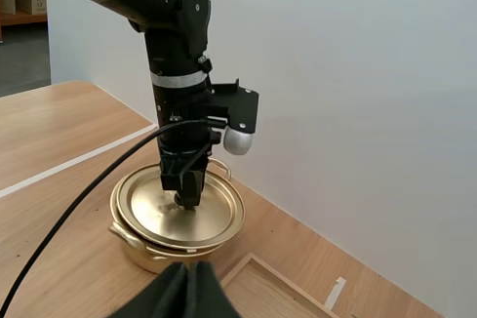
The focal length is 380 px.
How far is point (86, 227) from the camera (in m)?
0.522
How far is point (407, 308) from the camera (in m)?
0.567
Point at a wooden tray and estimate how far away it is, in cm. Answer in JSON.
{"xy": [282, 312], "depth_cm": 49.3}
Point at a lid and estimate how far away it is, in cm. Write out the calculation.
Location: (149, 210)
Edges: (116, 200), (244, 217)
Size in the image = sqrt((244 - 116)^2 + (217 - 200)^2) = 129 px
Physical size: about 16.8 cm
Distance = focal length * physical size / size in the image = 380 * 16.8 / 129 = 49.5 cm
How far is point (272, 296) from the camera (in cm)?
51.0
